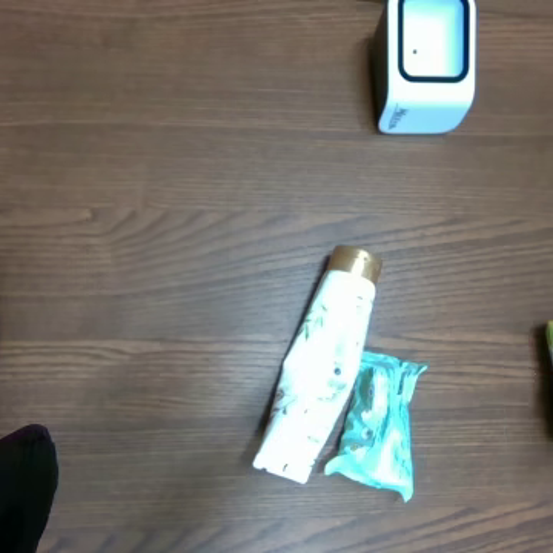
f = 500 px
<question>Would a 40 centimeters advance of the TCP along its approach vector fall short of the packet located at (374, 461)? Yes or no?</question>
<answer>No.</answer>
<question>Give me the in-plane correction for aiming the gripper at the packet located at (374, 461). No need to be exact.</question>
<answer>5 centimeters to the right and 26 centimeters down in the gripper's own frame.</answer>
